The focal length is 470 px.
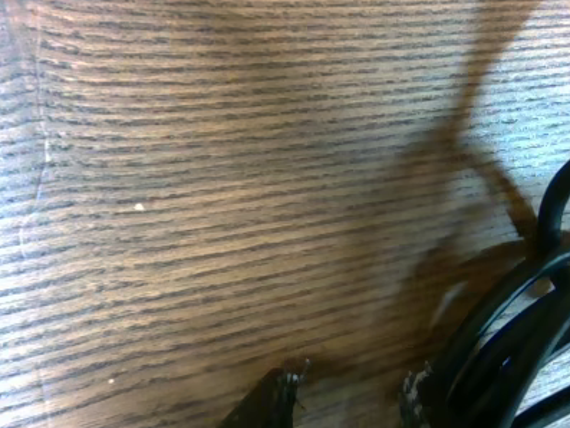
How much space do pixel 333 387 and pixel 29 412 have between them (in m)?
0.058

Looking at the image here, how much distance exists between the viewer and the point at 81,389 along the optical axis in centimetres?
9.0

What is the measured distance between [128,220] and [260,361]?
3.8 cm

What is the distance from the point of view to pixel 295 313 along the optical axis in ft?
0.324

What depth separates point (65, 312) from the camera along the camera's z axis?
88mm

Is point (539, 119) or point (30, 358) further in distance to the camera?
point (539, 119)

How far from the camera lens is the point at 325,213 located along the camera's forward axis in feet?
0.321

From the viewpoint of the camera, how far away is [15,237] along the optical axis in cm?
8.4

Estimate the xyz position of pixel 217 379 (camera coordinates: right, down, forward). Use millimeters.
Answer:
(-13, 34, 96)

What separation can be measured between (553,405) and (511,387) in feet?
0.086

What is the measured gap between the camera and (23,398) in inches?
3.46

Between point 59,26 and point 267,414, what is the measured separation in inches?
2.79

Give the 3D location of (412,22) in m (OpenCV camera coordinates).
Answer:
(0.027, -0.041, 0.097)

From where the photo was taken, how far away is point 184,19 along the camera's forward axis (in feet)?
0.284

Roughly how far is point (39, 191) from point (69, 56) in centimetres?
2.3

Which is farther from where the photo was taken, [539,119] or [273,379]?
[539,119]

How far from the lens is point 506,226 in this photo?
0.110m

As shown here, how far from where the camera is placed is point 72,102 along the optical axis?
8.4 centimetres

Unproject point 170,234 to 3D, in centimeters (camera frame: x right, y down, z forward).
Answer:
(-2.1, 0.4, 9.1)

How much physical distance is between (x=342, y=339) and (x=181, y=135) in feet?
0.178
